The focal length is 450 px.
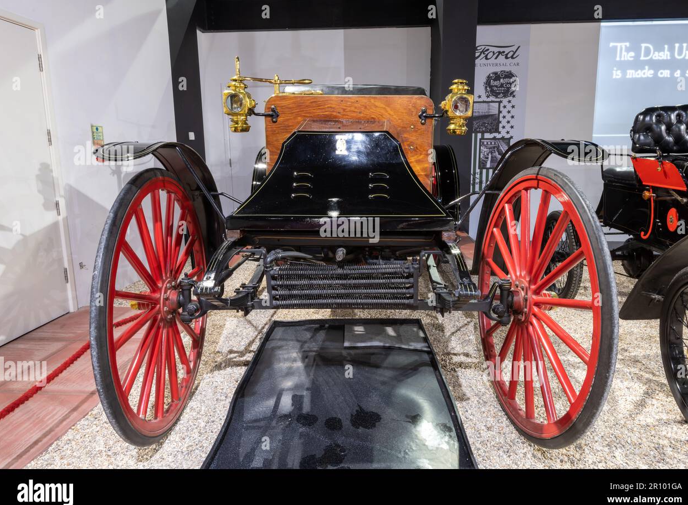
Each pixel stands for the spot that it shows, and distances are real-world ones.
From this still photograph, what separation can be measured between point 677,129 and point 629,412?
2813 mm

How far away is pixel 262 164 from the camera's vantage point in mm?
3162

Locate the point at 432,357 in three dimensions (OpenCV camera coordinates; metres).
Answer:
(0.50, 0.59, 2.48)

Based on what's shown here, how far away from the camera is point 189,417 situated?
204 centimetres

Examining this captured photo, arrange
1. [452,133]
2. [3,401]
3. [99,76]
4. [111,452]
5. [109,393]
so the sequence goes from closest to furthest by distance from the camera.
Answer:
1. [109,393]
2. [111,452]
3. [3,401]
4. [452,133]
5. [99,76]

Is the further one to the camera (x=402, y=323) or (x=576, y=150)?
(x=402, y=323)

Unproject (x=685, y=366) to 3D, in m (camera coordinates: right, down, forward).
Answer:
(1.49, 0.50, 1.93)

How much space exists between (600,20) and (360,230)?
5610 millimetres

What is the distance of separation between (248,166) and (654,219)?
4994 millimetres

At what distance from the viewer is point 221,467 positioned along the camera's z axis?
5.46 ft

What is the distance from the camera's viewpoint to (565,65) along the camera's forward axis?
574 cm

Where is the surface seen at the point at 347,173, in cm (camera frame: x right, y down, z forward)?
(1, -38, 214)

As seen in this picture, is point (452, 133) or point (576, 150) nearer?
point (576, 150)

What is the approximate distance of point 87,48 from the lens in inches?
147

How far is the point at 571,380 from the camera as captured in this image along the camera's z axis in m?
2.38

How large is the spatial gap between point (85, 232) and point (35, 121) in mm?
937

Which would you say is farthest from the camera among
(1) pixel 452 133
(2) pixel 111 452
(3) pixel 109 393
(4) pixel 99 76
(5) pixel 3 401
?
(4) pixel 99 76

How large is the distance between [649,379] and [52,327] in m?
3.81

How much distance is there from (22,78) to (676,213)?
447 centimetres

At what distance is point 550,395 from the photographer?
5.63ft

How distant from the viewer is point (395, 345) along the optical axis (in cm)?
268

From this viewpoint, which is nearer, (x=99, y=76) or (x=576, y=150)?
(x=576, y=150)

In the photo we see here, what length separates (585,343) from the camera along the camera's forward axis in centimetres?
284
